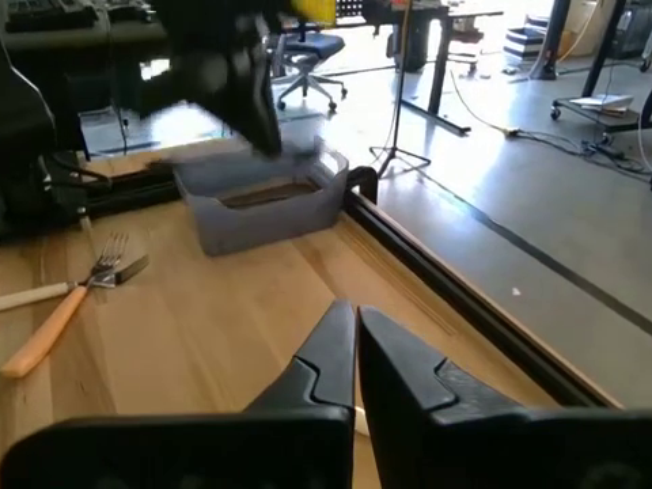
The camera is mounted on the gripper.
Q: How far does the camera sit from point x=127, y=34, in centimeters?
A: 84.5 cm
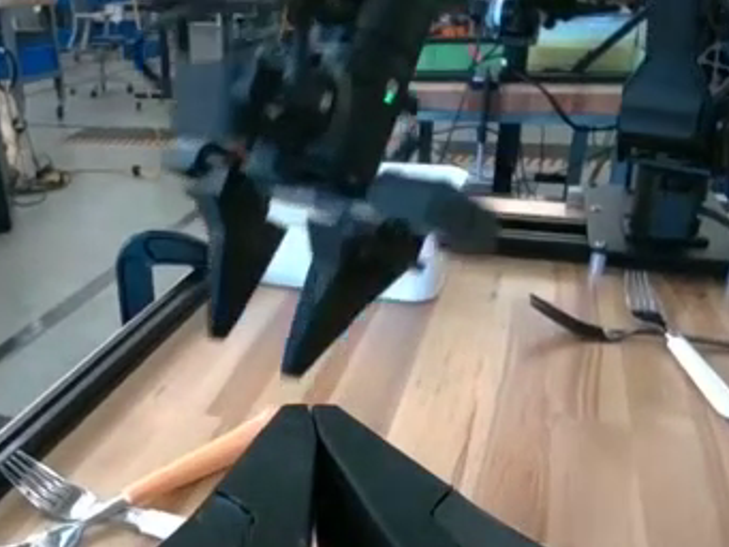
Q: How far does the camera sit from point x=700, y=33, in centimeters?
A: 57.1 cm
